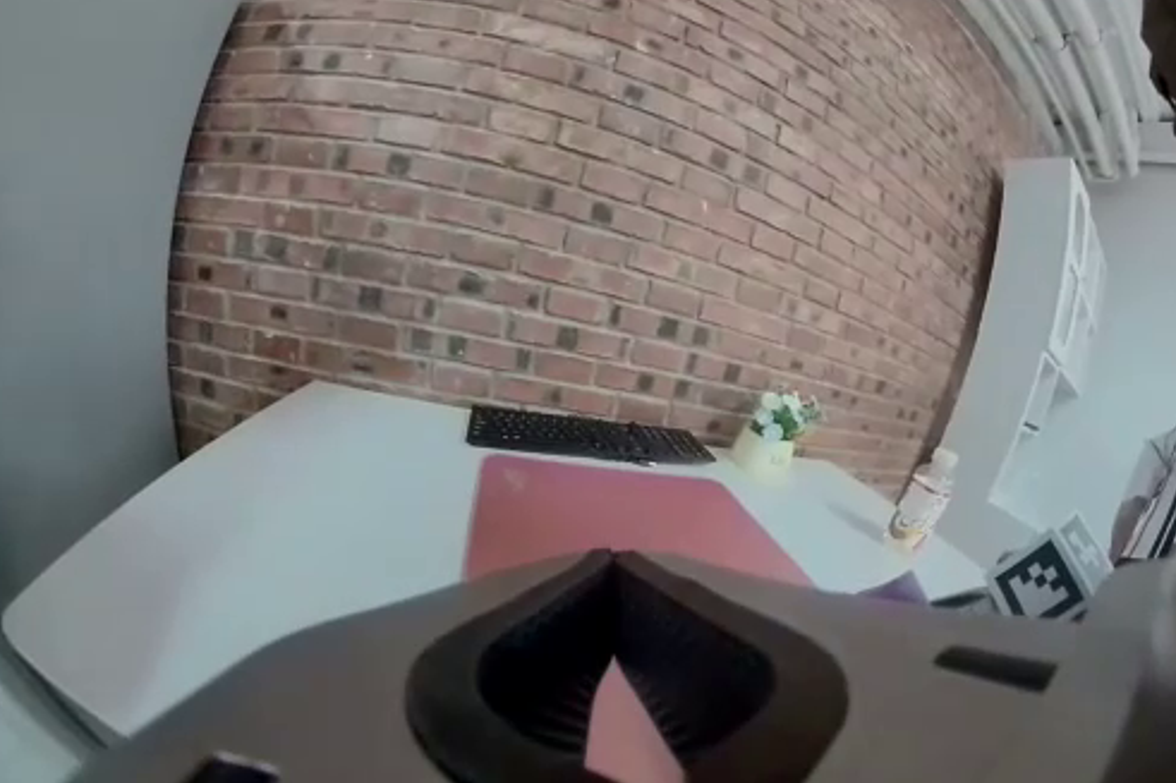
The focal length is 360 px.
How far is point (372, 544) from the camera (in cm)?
28.1
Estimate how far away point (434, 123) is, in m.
0.498
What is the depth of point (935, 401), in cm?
104.3
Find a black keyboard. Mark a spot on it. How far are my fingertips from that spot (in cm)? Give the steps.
Where the fingertips would meet: at (636, 546), depth ≈ 11.0 cm
Black keyboard: at (496, 425), depth ≈ 56.8 cm
Ahead = object depth - fingertip depth = 56.8 - 11.0 = 45.8 cm
Right of the fingertips ≈ -19.4 cm
Down from the fingertips ≈ 1.8 cm
Total distance = √(ahead² + right² + down²) = √(45.8² + (-19.4)² + 1.8²) = 49.8 cm
